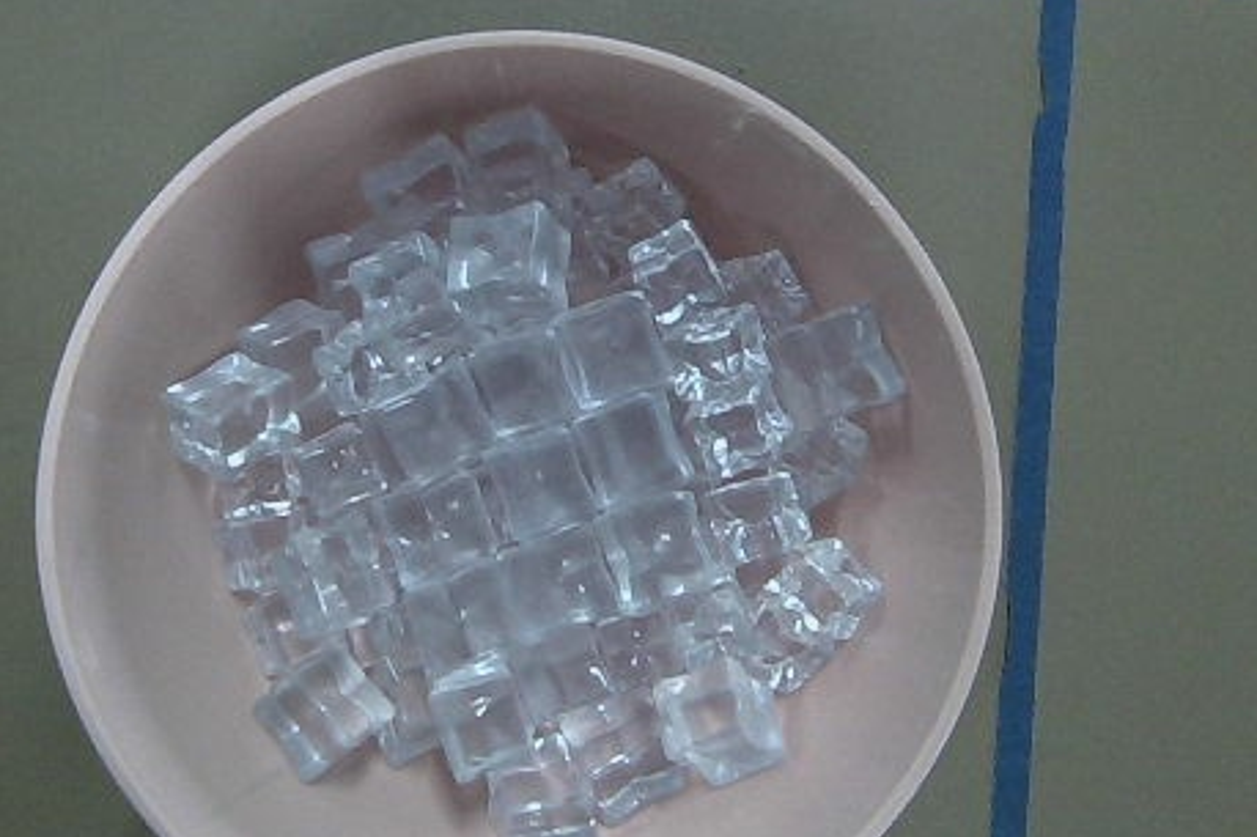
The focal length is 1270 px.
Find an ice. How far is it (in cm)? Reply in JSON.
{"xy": [717, 709], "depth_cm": 31.1}
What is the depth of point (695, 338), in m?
0.306
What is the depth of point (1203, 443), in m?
0.360
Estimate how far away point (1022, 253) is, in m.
0.362
